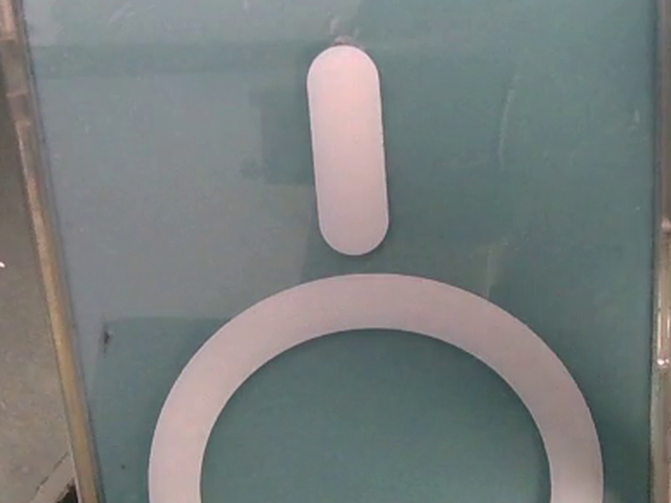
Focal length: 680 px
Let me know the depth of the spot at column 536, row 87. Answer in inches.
3.0 in

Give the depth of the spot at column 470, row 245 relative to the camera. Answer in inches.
3.1 in

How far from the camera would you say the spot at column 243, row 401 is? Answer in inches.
3.3 in

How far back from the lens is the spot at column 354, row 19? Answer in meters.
0.076 m

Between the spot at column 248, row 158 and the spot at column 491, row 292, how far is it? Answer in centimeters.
3.2 cm

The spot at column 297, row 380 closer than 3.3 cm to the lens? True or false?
False

